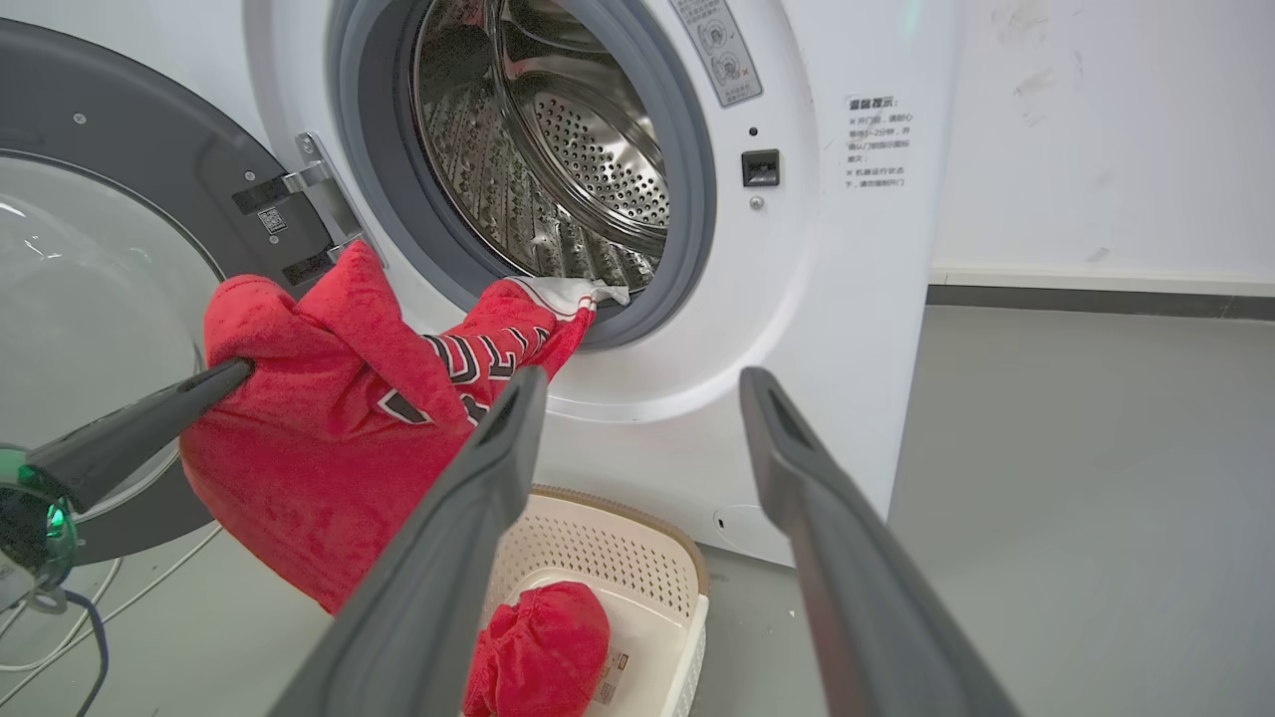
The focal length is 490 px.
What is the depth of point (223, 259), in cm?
42.8
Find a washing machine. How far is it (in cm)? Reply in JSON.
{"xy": [674, 147], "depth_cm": 31.4}
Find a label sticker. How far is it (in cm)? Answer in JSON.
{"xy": [879, 140], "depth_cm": 25.1}
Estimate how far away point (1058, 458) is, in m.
0.618
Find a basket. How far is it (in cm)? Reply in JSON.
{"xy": [582, 539], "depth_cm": 58.3}
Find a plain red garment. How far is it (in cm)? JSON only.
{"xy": [546, 635], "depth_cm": 49.2}
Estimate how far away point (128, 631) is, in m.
0.708
